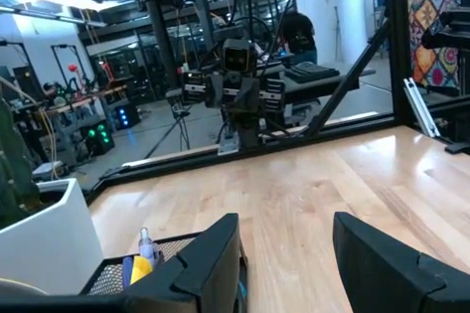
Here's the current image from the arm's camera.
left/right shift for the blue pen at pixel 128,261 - left by 110 mm
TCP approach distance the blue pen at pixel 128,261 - 117 mm
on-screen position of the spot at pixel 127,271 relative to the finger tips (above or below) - below
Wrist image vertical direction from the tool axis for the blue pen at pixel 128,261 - down
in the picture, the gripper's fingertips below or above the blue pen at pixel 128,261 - above
